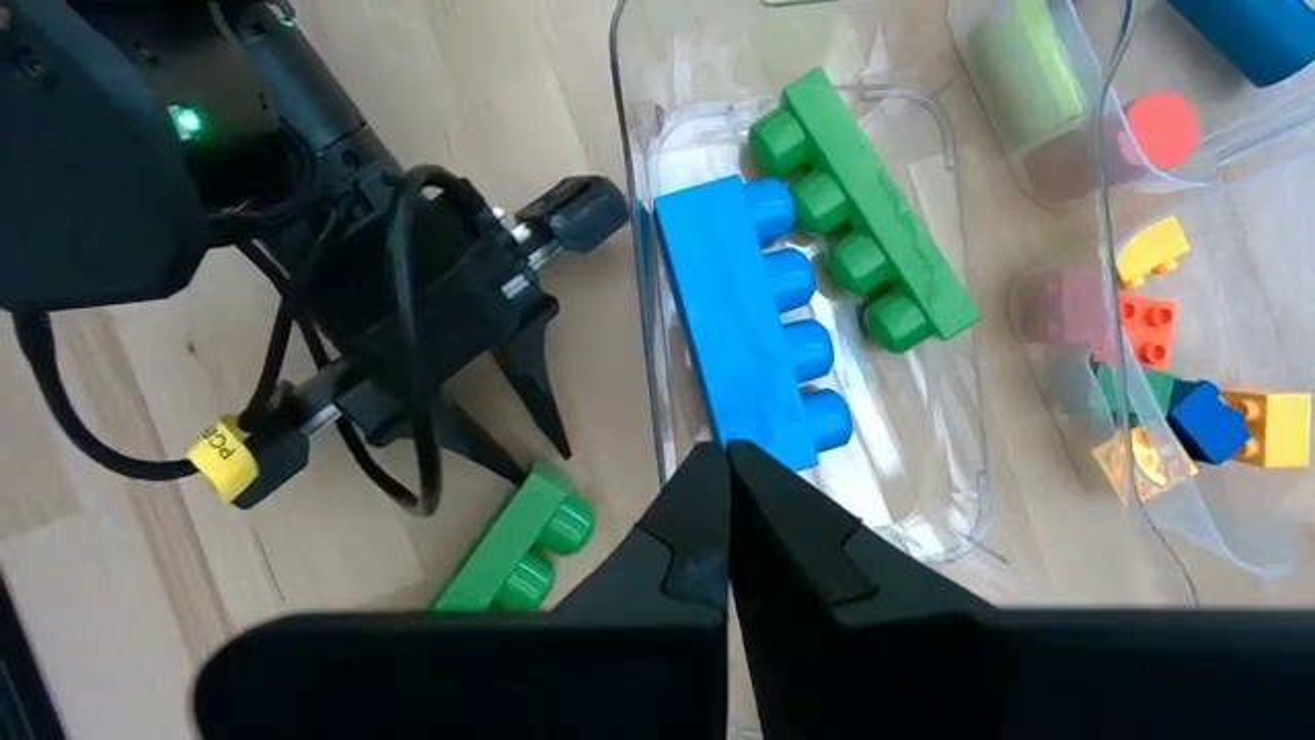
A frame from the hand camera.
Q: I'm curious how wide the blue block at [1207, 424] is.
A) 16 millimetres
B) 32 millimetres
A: B
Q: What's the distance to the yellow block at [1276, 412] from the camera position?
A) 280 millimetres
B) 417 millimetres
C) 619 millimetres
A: A
